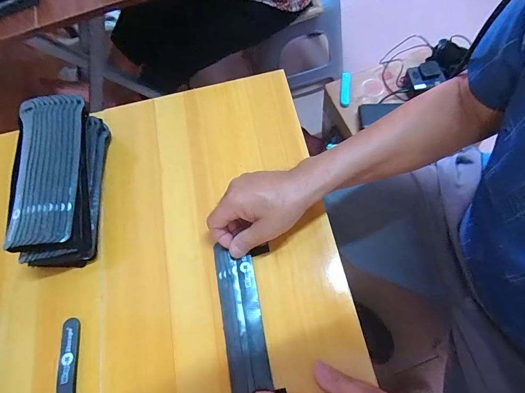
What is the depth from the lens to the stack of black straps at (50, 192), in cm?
42.0
